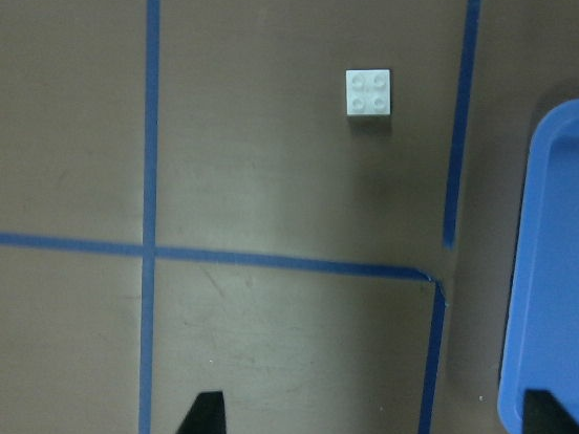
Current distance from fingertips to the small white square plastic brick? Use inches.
10.4
